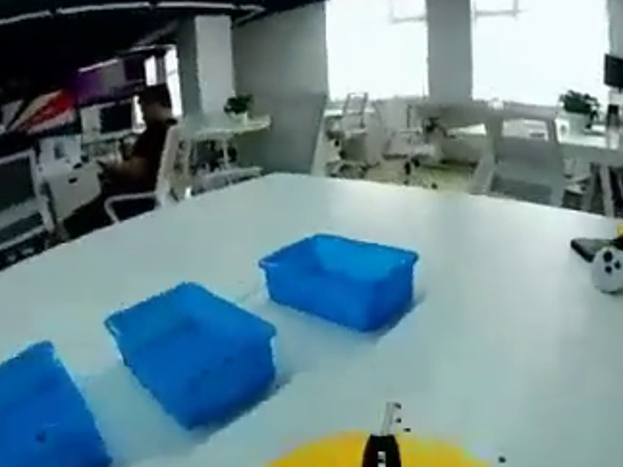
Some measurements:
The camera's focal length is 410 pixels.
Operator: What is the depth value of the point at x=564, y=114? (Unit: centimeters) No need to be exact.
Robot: The z-distance from the camera to the point at x=564, y=114 is 251 centimeters.
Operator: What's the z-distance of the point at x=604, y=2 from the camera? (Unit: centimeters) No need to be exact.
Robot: The range from the camera to the point at x=604, y=2 is 279 centimeters.
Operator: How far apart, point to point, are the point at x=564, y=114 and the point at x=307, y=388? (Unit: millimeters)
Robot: From the point at x=564, y=114 to the point at x=307, y=388 it is 3024 millimeters.
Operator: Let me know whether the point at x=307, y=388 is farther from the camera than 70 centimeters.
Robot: nope
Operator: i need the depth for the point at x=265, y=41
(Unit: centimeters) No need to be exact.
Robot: The point at x=265, y=41 is at a depth of 507 centimeters.
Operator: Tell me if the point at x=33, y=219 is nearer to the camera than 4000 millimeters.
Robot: yep
